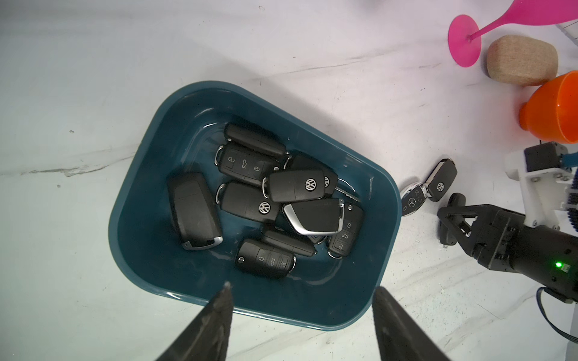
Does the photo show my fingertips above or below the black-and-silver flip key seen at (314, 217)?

Below

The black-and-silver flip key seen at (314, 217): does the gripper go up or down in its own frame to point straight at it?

Down

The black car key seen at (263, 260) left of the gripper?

Yes

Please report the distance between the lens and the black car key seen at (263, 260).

About 8.7 inches

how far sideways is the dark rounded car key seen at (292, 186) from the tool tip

Left: 0.3 inches

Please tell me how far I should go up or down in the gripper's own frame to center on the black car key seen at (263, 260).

Down: 3.3 inches

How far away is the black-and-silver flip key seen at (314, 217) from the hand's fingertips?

About 5.1 inches

